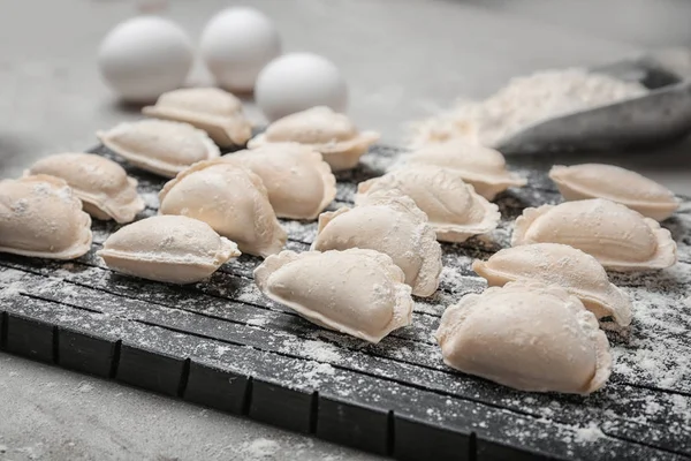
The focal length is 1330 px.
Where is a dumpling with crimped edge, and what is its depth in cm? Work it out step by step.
Pixel: (526, 339)
Edge pixels: (441, 323), (609, 355)
Apparent span = √((609 - 441)² + (355 - 323)²) = 171 px
Physical span ≈ 6.4 cm
Depth = focal length · physical span / apparent span = 1330 · 6.4 / 171 = 49.8 cm
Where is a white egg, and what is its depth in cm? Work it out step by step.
Pixel: (145, 58)
Edge pixels: (100, 70), (191, 45)
Apparent span = √((191 - 100)² + (70 - 45)²) = 94 px
Physical span ≈ 5.6 cm
Depth = focal length · physical span / apparent span = 1330 · 5.6 / 94 = 79.2 cm
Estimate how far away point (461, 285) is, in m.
0.55
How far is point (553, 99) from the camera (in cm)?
75.8
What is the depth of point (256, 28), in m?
0.83
